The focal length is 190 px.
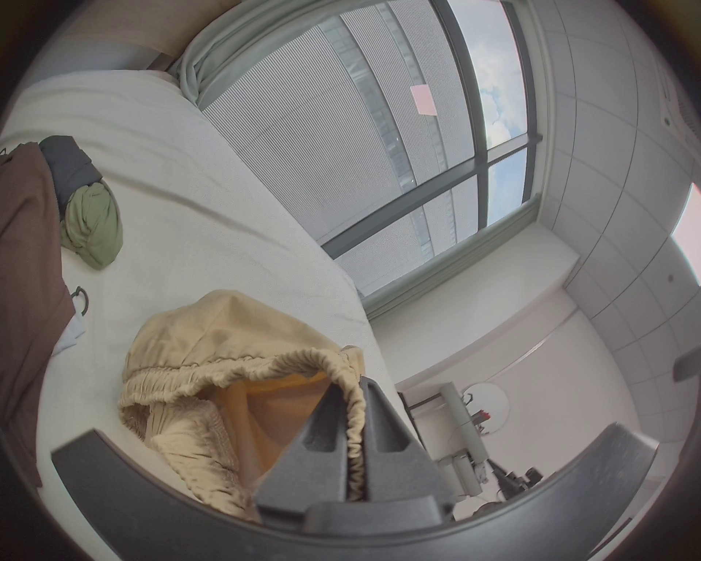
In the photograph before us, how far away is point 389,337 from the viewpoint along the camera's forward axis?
2112mm

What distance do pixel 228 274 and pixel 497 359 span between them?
2.91m

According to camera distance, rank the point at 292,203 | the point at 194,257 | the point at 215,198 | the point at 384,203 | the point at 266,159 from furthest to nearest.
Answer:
the point at 384,203
the point at 292,203
the point at 266,159
the point at 215,198
the point at 194,257

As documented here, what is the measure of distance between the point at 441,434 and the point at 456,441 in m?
0.22

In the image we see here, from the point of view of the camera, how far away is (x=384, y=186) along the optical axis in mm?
1360

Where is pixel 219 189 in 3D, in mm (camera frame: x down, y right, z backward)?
(-300, -428, -513)

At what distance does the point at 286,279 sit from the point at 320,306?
0.20 m

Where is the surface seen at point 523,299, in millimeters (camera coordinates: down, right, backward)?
(199, 1879, -1605)

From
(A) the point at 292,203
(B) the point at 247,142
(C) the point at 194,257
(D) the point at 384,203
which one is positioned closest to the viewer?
(C) the point at 194,257

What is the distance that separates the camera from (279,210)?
982mm

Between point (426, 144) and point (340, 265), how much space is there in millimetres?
1202

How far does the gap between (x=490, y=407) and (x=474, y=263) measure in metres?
1.85

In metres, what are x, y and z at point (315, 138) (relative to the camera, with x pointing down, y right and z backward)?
(-0.862, -0.207, -0.975)

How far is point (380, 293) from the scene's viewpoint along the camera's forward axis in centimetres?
195.4

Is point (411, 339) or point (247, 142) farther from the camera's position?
point (411, 339)

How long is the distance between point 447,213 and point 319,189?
1187mm

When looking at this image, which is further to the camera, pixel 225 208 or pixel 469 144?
pixel 469 144

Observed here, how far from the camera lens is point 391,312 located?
217.4 centimetres

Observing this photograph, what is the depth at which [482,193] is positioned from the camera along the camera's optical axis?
1.54m

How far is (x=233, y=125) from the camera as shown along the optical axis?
0.75 m

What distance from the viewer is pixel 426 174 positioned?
1.37m

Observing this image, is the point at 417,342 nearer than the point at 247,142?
No

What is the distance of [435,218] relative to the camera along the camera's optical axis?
1597mm
